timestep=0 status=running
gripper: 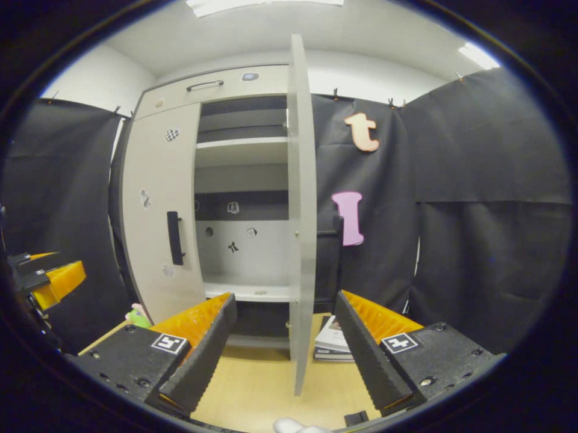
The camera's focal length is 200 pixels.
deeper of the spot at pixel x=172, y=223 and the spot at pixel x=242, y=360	the spot at pixel x=242, y=360
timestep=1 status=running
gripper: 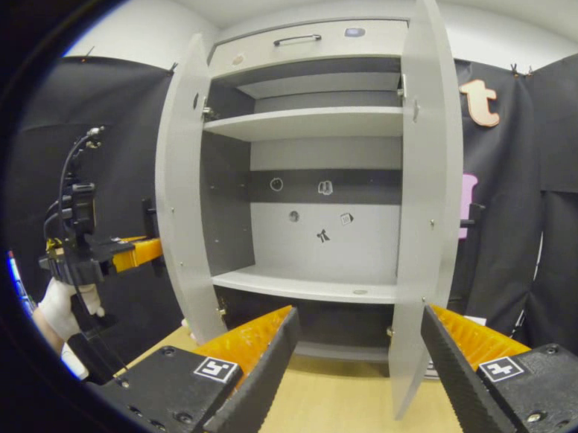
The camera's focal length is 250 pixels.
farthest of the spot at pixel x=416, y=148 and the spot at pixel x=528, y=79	the spot at pixel x=528, y=79
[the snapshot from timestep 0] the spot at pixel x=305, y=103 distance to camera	7.0 in
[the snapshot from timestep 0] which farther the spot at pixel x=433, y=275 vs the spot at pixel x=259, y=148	the spot at pixel x=433, y=275
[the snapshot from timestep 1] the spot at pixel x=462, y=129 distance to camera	30.5 in
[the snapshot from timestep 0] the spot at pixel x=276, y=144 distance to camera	18.8 in
